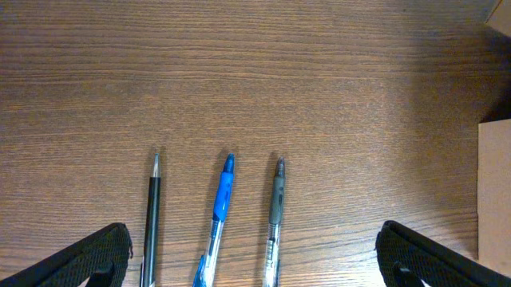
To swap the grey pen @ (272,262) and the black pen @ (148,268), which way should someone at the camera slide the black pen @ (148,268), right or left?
right
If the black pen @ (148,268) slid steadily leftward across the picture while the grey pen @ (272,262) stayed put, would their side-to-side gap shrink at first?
no
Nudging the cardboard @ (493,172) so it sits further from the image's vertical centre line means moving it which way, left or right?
right
